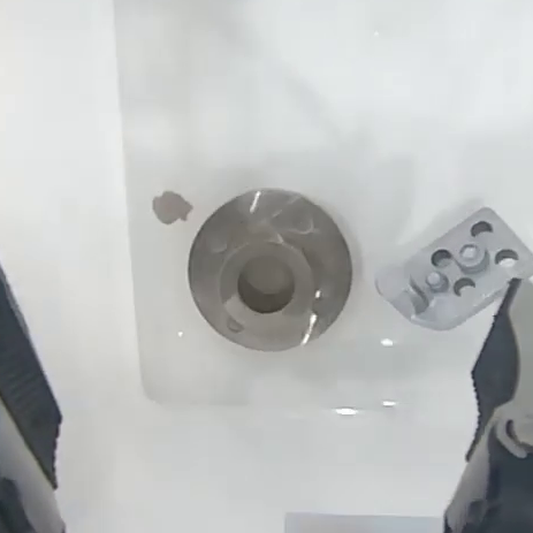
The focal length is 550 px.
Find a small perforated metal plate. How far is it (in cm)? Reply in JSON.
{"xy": [457, 266], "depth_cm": 18.1}
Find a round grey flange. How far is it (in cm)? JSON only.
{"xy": [268, 284], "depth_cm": 18.9}
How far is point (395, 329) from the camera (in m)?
0.190
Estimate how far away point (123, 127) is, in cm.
18.4
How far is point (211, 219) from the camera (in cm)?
18.6
